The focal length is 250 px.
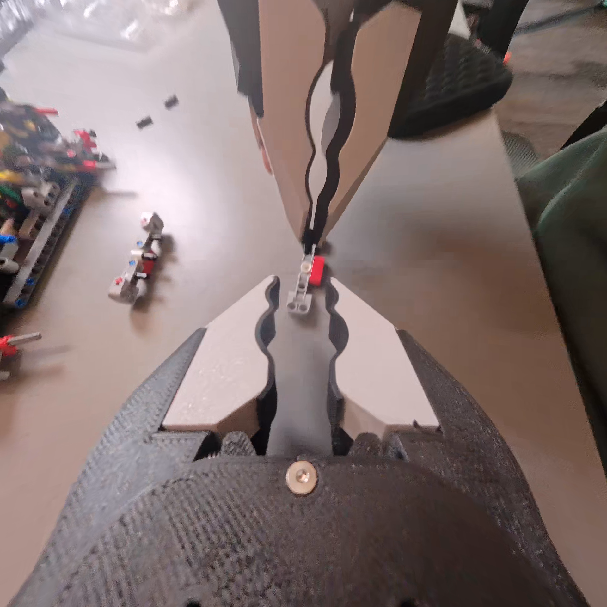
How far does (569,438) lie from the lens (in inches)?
5.78

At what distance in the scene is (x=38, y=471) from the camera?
0.461 ft

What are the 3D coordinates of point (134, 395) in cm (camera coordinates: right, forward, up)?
(-4.6, 7.0, -2.5)

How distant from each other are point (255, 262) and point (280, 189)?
74 mm

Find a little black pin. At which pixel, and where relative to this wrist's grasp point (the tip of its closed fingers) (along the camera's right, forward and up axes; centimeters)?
(308, 238), offset (0.3, -0.3, 2.4)

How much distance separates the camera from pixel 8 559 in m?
0.126

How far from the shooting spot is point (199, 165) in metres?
0.235

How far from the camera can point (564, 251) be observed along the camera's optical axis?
0.597 ft

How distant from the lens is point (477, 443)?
0.060 m

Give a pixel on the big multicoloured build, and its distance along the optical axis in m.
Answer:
(29, 184), 0.195 m

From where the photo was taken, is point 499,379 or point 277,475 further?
point 499,379

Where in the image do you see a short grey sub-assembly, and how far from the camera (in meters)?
[137, 262], 0.176 meters

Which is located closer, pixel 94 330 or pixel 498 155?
pixel 94 330

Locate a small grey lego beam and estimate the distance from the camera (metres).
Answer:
(300, 289), 0.181 metres

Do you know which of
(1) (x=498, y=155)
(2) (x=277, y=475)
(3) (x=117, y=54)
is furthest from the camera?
(3) (x=117, y=54)

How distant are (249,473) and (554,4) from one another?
3553mm

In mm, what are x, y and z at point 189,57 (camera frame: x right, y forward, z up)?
(-138, 308, 297)

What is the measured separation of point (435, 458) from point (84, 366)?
0.656ft

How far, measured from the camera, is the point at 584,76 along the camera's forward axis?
5.163ft

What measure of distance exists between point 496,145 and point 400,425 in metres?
0.303

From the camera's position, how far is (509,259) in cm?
19.4

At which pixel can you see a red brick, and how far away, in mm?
(318, 271), 182 mm
